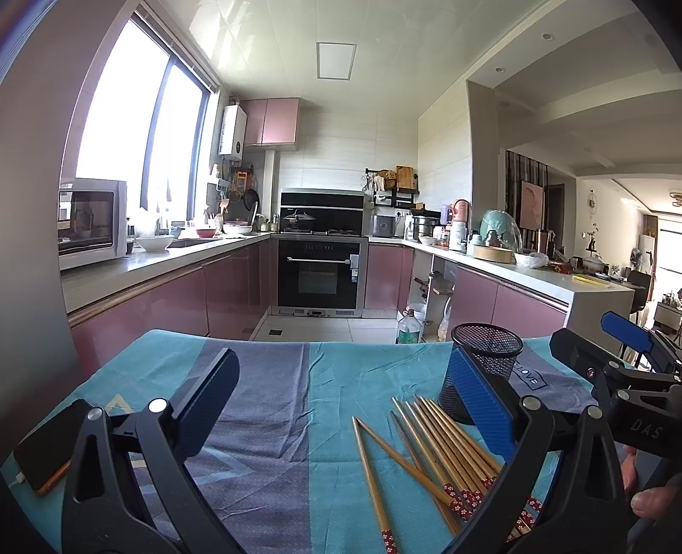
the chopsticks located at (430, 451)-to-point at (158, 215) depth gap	1.0 m.
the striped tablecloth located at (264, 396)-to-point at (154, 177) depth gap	1.1 m.
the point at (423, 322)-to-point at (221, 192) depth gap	0.3 m.
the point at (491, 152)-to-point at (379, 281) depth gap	0.8 m.
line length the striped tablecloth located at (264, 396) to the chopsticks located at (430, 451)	0.2 m.
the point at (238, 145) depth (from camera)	2.2 m.
